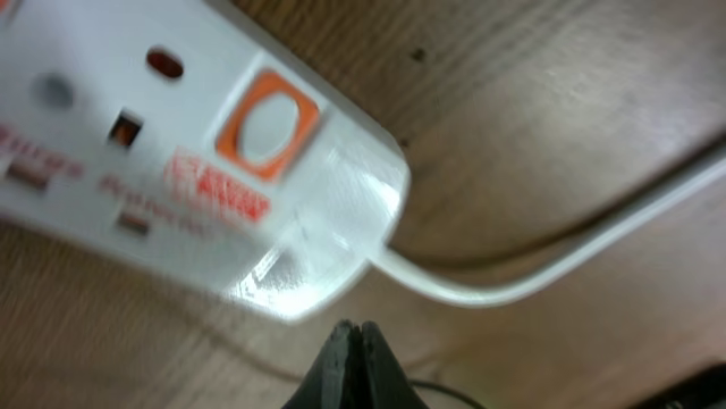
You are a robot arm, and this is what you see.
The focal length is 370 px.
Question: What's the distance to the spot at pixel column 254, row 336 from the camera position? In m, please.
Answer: 0.160m.

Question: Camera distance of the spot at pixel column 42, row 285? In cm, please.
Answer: 12.6cm.

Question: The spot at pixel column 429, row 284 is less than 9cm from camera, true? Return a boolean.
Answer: False

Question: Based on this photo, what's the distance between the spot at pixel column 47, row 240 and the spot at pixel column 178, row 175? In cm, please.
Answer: 7.0cm.

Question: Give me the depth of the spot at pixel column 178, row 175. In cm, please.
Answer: 8.4cm.

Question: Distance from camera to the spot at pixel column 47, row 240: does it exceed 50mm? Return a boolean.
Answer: True

